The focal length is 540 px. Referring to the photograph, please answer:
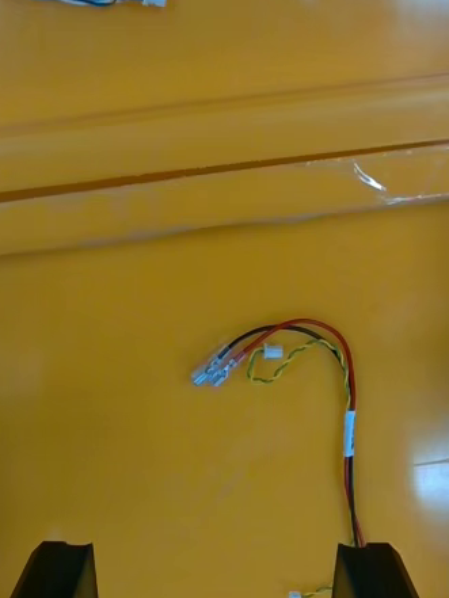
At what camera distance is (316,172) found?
6.06 inches

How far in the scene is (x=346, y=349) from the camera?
24.1 cm

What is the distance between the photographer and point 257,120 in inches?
5.91

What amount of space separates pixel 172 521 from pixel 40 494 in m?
0.07

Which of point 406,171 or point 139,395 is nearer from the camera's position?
point 406,171

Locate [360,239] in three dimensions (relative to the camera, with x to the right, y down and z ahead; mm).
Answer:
(57, -25, 226)

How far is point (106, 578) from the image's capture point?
0.28 metres

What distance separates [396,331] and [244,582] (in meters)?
0.16

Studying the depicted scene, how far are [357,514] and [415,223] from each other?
5.86 inches

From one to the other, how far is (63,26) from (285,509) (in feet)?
0.78

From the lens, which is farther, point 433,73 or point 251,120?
point 433,73

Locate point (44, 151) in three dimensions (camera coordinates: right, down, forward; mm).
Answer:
(-51, -42, 151)

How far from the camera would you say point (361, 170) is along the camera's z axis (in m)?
0.15

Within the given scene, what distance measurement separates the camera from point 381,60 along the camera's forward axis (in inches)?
8.07

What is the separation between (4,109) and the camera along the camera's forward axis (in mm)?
207

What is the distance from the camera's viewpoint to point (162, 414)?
0.819 ft

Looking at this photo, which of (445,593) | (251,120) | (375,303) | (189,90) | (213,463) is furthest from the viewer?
(445,593)

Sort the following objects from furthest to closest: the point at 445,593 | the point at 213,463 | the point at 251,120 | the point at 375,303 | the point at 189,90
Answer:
the point at 445,593 → the point at 213,463 → the point at 375,303 → the point at 189,90 → the point at 251,120

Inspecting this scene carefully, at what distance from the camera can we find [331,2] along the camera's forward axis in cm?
19.8

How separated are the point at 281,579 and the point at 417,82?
0.817ft

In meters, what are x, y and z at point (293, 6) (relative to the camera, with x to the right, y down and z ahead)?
(0.026, -0.109, 0.198)

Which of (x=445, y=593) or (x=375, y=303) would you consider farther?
(x=445, y=593)

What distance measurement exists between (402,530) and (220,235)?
0.18 metres
